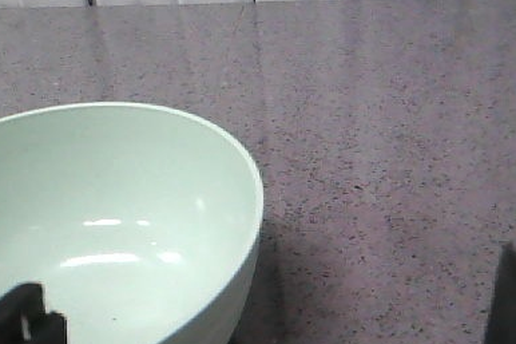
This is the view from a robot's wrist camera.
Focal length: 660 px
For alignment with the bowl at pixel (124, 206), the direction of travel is left.
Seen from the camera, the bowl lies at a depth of 39.1 cm.
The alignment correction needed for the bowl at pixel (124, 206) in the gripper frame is 8.5 cm left and 10.1 cm down.
